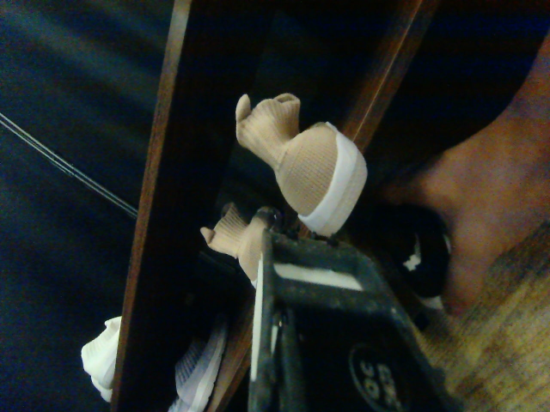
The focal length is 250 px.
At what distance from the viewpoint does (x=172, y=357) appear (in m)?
0.34

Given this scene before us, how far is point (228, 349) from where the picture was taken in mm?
327

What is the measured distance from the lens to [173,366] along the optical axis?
1.109 ft
